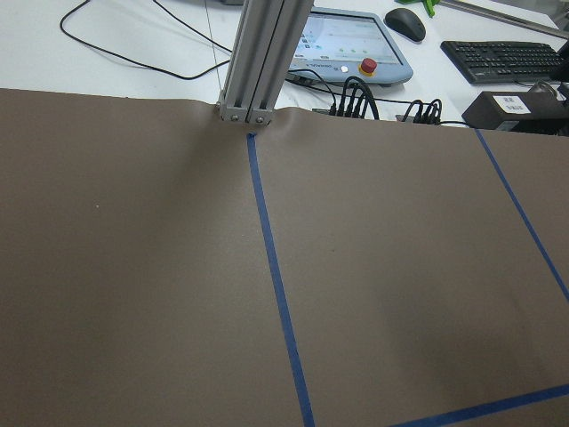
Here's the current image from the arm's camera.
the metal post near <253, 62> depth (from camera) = 17.8 inches.
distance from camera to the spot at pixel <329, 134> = 22.4 inches.
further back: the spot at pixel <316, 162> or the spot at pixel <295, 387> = The spot at pixel <316, 162>.
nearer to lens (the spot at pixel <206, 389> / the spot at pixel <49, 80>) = The spot at pixel <206, 389>.
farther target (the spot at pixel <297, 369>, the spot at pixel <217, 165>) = The spot at pixel <217, 165>.
